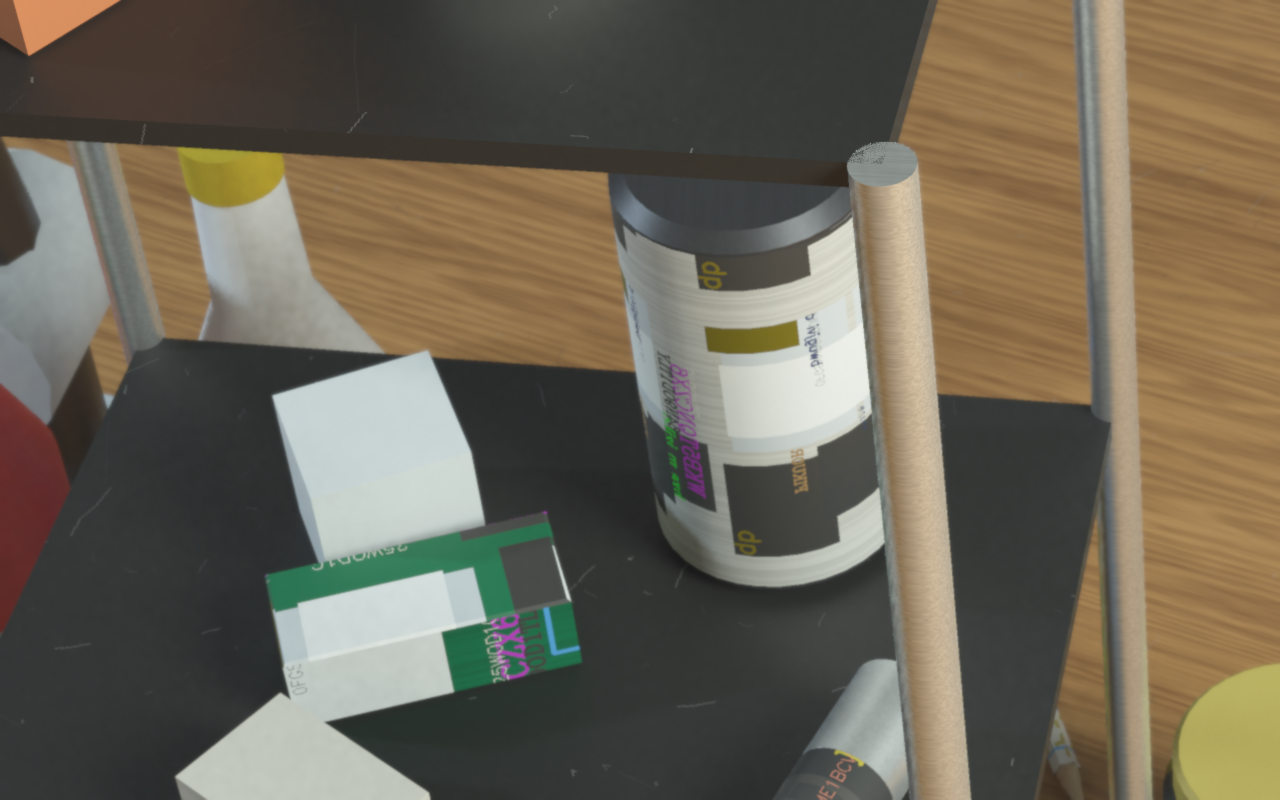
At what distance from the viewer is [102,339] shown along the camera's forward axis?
5.104ft

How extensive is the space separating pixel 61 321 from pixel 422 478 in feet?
1.296

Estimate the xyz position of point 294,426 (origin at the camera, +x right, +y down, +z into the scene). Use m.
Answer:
(-0.090, 0.007, 1.013)

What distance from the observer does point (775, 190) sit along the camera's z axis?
937mm

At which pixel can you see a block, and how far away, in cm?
(378, 459), 100.0 cm

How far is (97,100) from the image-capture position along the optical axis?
73.3 cm

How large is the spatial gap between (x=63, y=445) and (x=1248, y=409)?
43.8cm

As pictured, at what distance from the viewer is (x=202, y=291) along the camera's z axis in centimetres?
157.1

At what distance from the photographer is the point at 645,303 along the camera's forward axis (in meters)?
0.955

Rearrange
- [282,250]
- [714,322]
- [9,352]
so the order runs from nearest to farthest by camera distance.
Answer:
[714,322]
[282,250]
[9,352]

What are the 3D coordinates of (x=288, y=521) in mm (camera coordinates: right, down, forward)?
(-95, 33, 1050)

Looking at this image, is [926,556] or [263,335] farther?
[263,335]

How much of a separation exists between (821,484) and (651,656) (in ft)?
0.209

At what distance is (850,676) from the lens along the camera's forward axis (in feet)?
3.229

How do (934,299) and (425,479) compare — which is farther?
(934,299)

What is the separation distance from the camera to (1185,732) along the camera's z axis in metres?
1.190

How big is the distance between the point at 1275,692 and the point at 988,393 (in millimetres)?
298

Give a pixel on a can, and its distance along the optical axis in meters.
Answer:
(751, 374), 0.954 meters

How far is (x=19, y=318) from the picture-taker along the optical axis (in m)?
1.345
